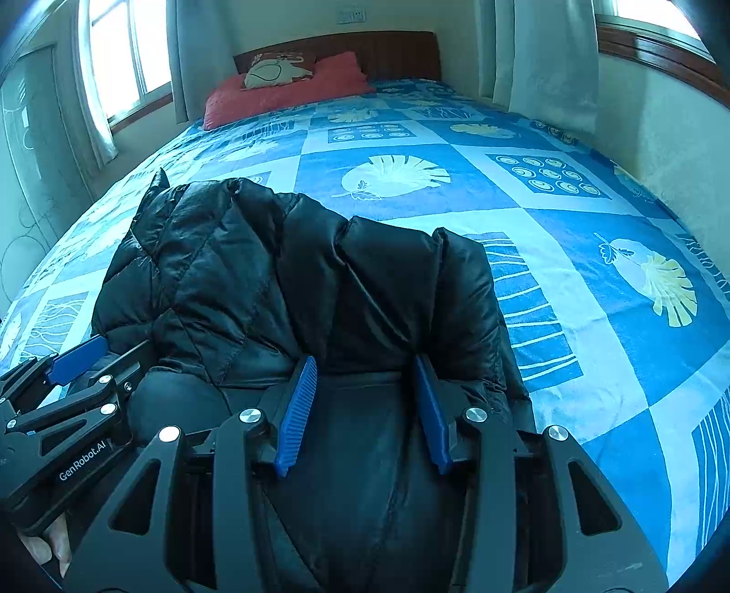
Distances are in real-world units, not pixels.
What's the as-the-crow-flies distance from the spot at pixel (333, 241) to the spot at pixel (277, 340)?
It's about 4.7 centimeters.

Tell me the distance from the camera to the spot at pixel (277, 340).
The spot at pixel (277, 340) sits about 11.3 centimeters away.

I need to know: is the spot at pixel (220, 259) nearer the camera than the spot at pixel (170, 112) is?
yes

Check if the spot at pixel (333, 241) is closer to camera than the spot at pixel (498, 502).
no

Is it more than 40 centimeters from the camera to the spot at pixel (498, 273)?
no

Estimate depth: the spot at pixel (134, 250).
Depth: 13.0 centimeters.

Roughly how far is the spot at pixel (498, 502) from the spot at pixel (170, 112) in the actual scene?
Somewhere around 214.2 centimeters.

